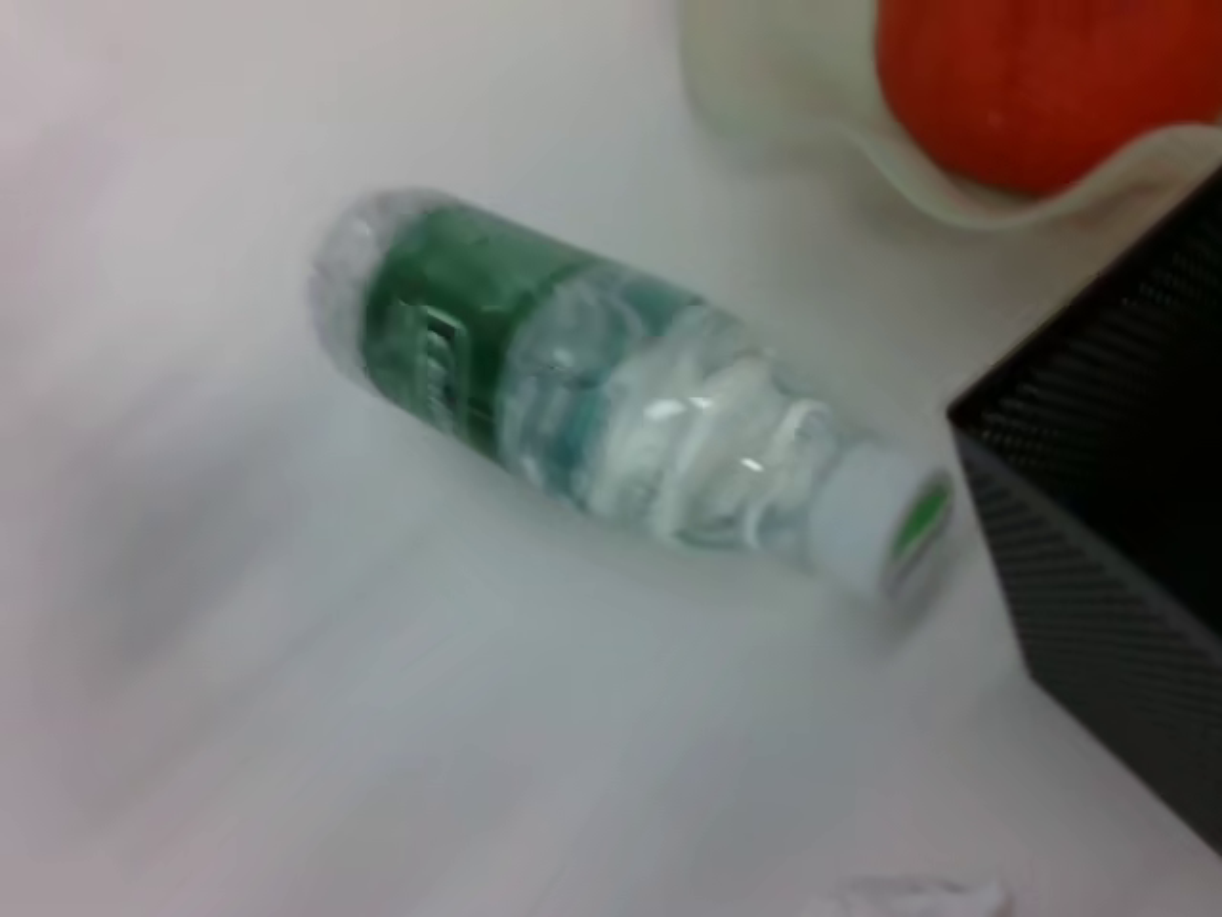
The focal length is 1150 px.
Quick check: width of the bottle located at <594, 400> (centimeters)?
~5.7 cm
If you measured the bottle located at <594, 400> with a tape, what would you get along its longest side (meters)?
~0.179 m
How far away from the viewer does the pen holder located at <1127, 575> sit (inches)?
~5.9 in
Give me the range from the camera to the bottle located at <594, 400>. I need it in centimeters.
~25.9 cm
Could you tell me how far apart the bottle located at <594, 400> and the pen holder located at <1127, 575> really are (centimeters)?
~13.4 cm
